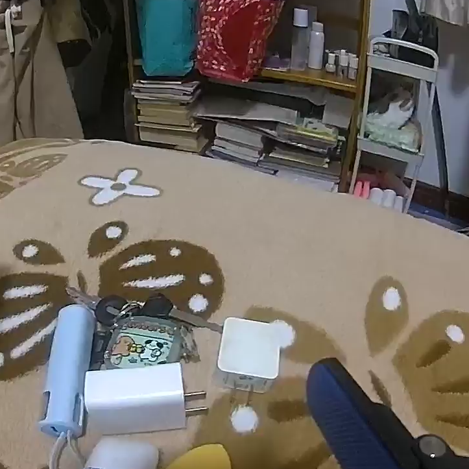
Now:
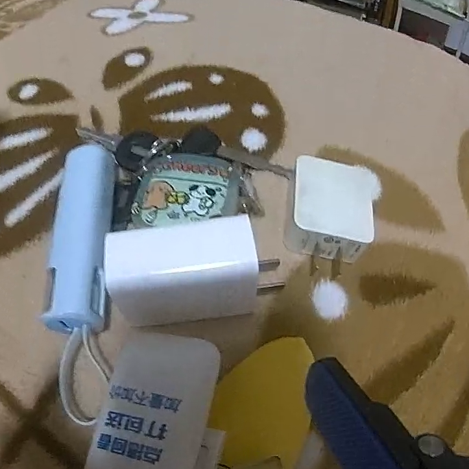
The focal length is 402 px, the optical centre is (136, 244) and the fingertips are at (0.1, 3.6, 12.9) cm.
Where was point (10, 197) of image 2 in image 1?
[15, 336]
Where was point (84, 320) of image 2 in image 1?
[69, 427]
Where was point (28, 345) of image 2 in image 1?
[26, 443]
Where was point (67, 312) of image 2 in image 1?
[57, 421]
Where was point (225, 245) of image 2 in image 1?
[166, 382]
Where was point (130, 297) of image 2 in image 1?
[100, 414]
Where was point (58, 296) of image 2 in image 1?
[51, 409]
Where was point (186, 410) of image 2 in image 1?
out of view
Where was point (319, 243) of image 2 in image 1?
[236, 380]
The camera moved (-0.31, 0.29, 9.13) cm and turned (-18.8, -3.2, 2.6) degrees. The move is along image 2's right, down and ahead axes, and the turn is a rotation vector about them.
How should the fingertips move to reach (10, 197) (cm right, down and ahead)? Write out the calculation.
Match in image 1: (15, 336)
Lens distortion: too large to triangulate
Depth by eye ~ 24.5 cm
Right of the camera ~ -8.0 cm
Down from the camera ~ -3.0 cm
From the fingertips = (right, down, depth) - fingertips = (-8.0, -3.0, 24.5) - (0.1, 3.6, 12.9) = (-8.1, -6.6, 11.6) cm
Is that point where the fingertips would close? no
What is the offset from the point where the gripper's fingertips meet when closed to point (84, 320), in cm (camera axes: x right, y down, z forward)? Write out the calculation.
Match in image 1: (69, 427)
Lens distortion: too large to triangulate
Depth by eye ~ 17.5 cm
Right of the camera = (x - centre x) * depth / focal length = (84 - 136) * 17.5 / 402 = -2.3 cm
Down from the camera = (y - centre y) * depth / focal length = (320 - 244) * 17.5 / 402 = 3.3 cm
From the fingertips = (right, down, depth) - fingertips = (-2.3, 3.3, 17.5) - (0.1, 3.6, 12.9) = (-2.4, -0.3, 4.6) cm
Is that point where the fingertips would close? no
